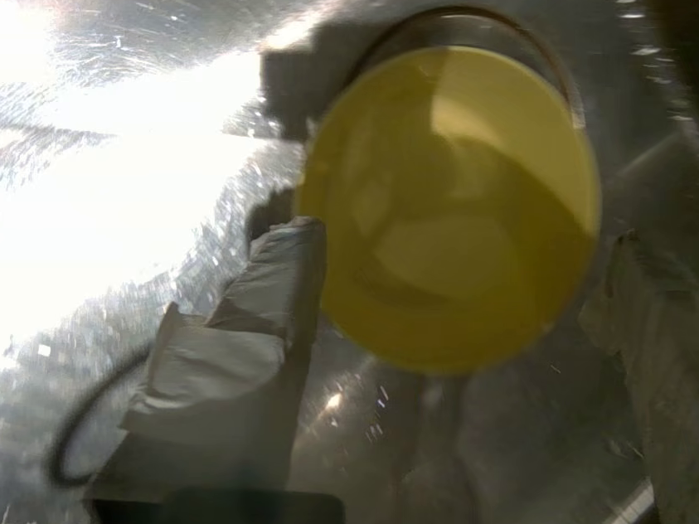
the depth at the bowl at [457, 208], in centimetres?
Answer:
Approximately 21.9 centimetres.
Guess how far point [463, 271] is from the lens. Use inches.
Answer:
Approximately 8.7 inches.
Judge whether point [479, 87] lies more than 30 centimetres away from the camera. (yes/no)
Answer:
No.
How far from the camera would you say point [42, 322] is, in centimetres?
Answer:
Approximately 21.3 centimetres.
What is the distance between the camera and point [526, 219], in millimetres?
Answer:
Approximately 215 millimetres.
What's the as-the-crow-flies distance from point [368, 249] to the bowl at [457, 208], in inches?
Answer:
Approximately 1.6 inches.
